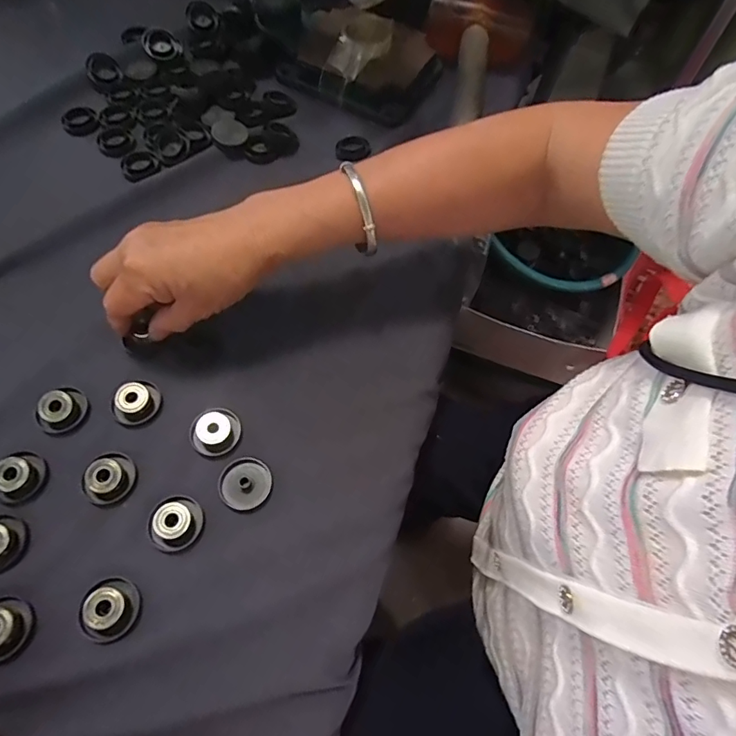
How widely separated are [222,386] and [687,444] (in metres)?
0.280

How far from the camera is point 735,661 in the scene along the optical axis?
0.151 meters

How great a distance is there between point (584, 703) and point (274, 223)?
0.999ft

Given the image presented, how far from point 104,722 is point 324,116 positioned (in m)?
0.513

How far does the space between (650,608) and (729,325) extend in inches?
4.55

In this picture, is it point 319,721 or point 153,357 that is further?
point 153,357

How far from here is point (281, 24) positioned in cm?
50.7

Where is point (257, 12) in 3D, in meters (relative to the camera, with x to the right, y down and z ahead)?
(-0.118, -0.378, 0.519)

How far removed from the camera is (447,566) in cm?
73.2

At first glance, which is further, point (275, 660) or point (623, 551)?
point (275, 660)

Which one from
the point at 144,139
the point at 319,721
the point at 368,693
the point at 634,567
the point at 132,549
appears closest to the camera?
the point at 634,567

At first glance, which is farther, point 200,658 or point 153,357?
point 153,357

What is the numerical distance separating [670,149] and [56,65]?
1.981 feet

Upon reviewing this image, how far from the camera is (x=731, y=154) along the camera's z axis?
19.9 cm

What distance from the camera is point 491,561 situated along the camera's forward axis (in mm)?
343

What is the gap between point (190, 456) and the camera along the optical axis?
32.9cm

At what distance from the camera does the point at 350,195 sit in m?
0.310

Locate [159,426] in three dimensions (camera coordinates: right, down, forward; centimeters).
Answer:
(-14.5, 4.1, 34.0)

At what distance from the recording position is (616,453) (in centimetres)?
22.9

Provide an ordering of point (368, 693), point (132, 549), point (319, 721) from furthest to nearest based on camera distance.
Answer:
point (368, 693)
point (132, 549)
point (319, 721)

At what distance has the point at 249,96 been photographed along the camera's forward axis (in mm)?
491

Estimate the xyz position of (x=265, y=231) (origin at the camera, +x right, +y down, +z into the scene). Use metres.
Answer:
(-0.065, -0.086, 0.307)

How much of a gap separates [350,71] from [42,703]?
53.8cm
